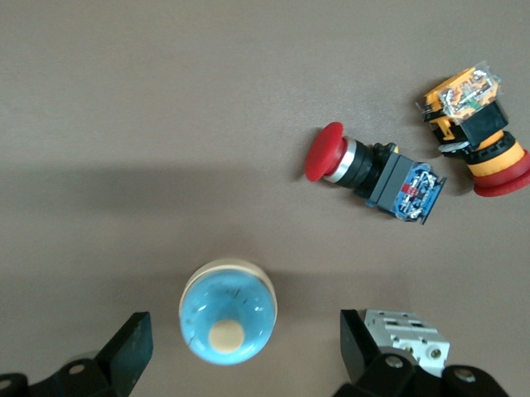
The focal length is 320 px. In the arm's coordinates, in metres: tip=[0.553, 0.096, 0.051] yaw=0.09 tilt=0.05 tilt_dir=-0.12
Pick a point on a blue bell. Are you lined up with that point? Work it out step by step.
Blue bell: at (227, 313)
Where the gripper would land: (246, 295)
Offset right in the image ≈ -0.011 m
Offset up in the image ≈ -0.008 m
Image right, in the arm's axes = (cos(yaw), sin(yaw)) = (cos(0.09), sin(0.09)) = (0.996, 0.090)
Image up, in the arm's axes = (-sin(yaw), cos(yaw)) = (-0.090, 0.996)
Move = offset right × image right + offset up × image up = -0.011 × (0.996, 0.090) + (-0.008) × (-0.090, 0.996) = (-0.010, -0.009) m
Goal = tip + move = (0.553, 0.096) + (-0.010, -0.009) = (0.543, 0.087) m
Distance to move = √((-0.010)² + (-0.009)²) = 0.013 m
Lined up (within 0.02 m)? 0.013 < 0.02, so yes
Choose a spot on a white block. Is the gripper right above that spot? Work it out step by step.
White block: at (408, 332)
Where the gripper would land: (246, 295)
Offset right in the image ≈ 0.101 m
Offset up in the image ≈ -0.028 m
Image right, in the arm's axes = (cos(yaw), sin(yaw)) = (cos(0.09), sin(0.09)) = (0.996, 0.090)
Image up, in the arm's axes = (-sin(yaw), cos(yaw)) = (-0.090, 0.996)
Move = offset right × image right + offset up × image up = 0.101 × (0.996, 0.090) + (-0.028) × (-0.090, 0.996) = (0.103, -0.019) m
Goal = tip + move = (0.553, 0.096) + (0.103, -0.019) = (0.656, 0.077) m
Distance to move = √(0.103² + (-0.019)²) = 0.105 m
Lined up (within 0.02 m)? 0.105 ≥ 0.02, so no
